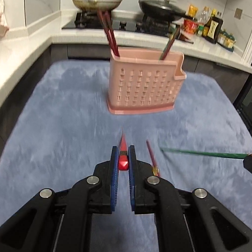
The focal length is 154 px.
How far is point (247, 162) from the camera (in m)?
0.135
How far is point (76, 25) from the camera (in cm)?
73.1
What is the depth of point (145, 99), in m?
0.368
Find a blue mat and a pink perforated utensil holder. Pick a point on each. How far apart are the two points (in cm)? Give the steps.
Blue mat: at (62, 123), depth: about 33.8 cm
Pink perforated utensil holder: at (143, 83), depth: about 33.3 cm
Difference across the image: about 20.4 cm
Depth difference = 33.8 - 33.3 = 0.5 cm
Straight-line distance = sqrt(difference across the image^2 + depth difference^2) = sqrt(20.4^2 + 0.5^2) = 20.4 cm
